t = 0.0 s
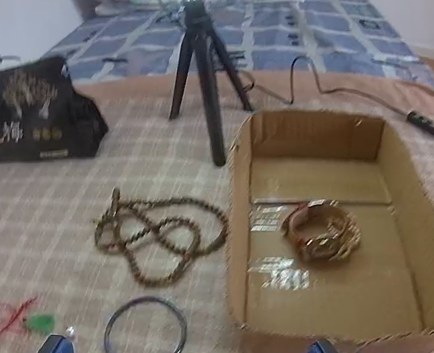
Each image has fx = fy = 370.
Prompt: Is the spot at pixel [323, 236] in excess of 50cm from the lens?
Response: nope

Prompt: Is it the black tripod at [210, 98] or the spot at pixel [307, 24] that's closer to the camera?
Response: the black tripod at [210, 98]

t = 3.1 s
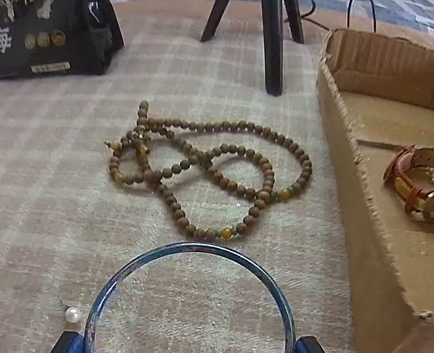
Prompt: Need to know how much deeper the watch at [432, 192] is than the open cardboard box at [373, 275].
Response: 5.9cm

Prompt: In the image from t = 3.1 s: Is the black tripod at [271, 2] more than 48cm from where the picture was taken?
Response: nope

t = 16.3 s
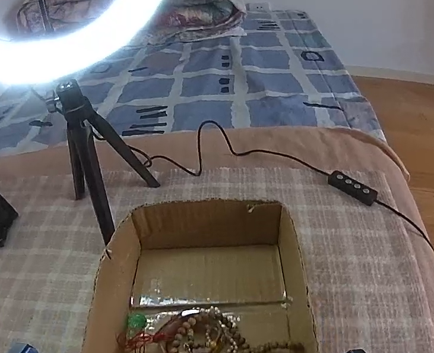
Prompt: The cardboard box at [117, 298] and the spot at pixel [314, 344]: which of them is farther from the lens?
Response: the cardboard box at [117, 298]

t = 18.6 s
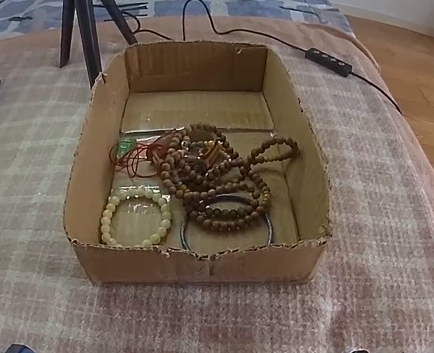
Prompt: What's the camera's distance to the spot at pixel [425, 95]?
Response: 113.7cm

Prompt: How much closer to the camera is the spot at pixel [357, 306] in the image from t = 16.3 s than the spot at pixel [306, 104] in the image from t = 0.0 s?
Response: 21.4cm

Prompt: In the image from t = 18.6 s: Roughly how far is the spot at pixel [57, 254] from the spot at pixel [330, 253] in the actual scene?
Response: 21.8cm

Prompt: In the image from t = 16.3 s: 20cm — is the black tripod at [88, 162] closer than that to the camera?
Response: nope

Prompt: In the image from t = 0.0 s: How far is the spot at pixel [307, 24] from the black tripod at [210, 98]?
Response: 62.8cm

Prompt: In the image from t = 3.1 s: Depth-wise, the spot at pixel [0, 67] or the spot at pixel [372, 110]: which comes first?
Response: the spot at pixel [372, 110]

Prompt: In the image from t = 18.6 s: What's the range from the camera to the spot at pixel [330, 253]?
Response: 27.8cm

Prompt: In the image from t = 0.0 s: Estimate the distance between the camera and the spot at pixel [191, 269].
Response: 32.6cm

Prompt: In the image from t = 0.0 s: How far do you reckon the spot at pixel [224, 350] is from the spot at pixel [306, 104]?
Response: 39.1cm

